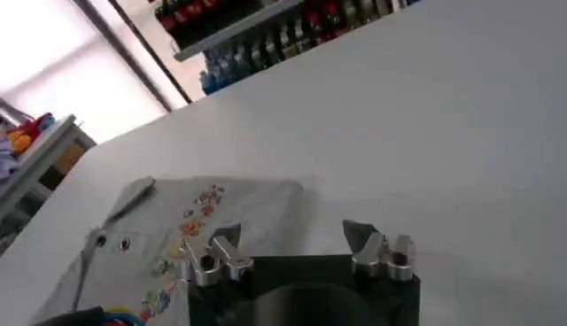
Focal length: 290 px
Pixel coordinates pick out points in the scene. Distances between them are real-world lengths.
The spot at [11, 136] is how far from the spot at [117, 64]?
~114.5 centimetres
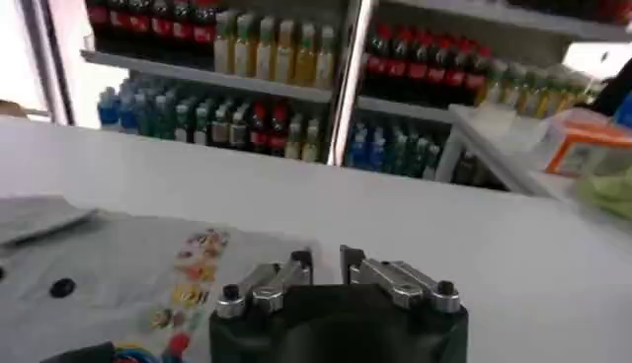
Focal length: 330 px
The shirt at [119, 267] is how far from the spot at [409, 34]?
~116.6 centimetres
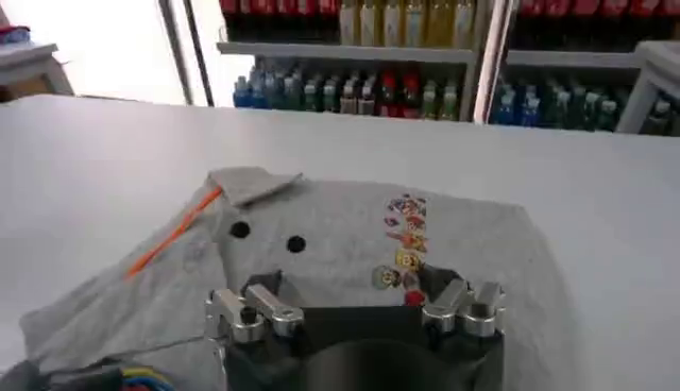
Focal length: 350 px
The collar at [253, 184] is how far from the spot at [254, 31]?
~112.9 centimetres
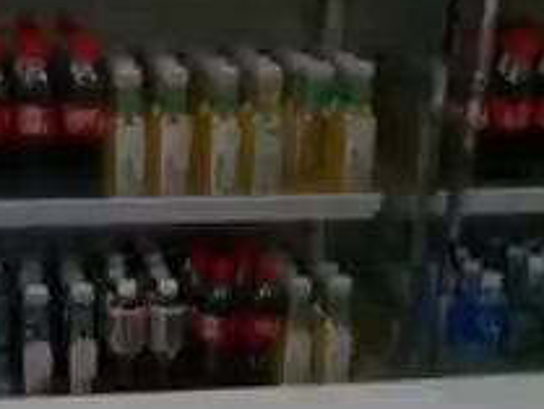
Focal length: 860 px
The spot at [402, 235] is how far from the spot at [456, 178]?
~13.9 centimetres
